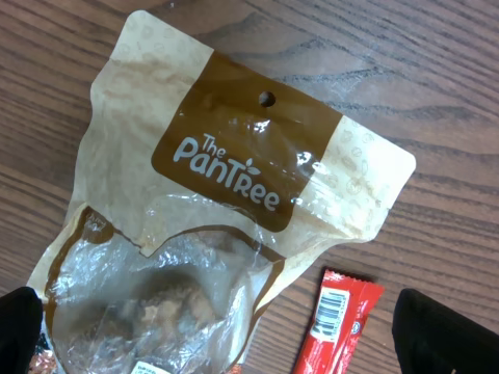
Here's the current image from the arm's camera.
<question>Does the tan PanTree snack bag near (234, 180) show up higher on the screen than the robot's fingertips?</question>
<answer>yes</answer>
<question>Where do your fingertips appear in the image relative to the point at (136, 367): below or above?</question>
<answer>above</answer>
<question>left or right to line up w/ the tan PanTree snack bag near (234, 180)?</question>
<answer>right</answer>
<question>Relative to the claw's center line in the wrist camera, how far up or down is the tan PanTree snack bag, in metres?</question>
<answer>up by 0.007 metres</answer>
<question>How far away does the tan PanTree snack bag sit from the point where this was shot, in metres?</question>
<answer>0.154 metres</answer>
